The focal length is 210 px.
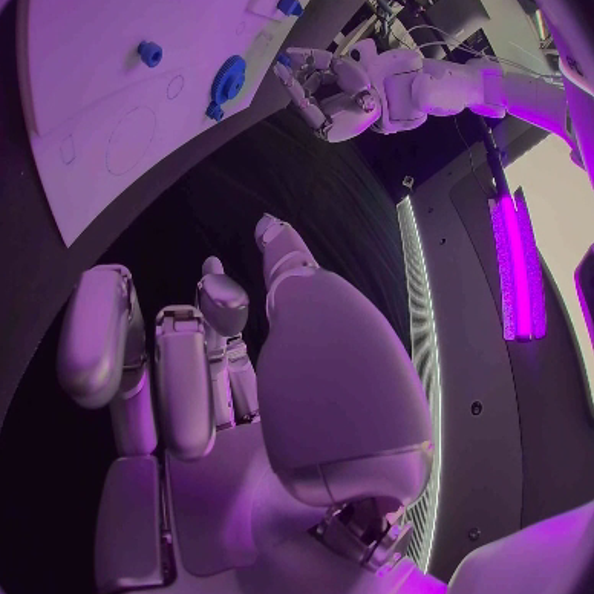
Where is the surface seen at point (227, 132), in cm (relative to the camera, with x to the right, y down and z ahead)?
(-14.8, -29.8, 38.9)

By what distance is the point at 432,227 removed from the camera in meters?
2.340

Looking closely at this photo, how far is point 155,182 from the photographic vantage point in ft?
0.828

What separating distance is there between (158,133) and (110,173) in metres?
0.067

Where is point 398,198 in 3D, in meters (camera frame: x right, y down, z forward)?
(1.651, -1.252, 2.979)

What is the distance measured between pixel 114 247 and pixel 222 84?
0.235 meters

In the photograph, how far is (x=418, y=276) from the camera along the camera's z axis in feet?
7.452

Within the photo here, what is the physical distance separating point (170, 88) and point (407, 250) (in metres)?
2.927

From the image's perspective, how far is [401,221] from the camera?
2837 millimetres

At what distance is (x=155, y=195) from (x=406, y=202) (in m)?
3.433

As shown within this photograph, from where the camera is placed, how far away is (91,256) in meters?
0.178

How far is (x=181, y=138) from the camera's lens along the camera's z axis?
0.726ft

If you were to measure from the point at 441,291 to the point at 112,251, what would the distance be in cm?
254.3

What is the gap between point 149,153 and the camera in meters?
0.175

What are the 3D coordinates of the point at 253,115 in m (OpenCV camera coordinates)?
(-0.105, -0.389, 0.461)

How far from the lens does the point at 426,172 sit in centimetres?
261.3

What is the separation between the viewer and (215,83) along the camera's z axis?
0.193 m
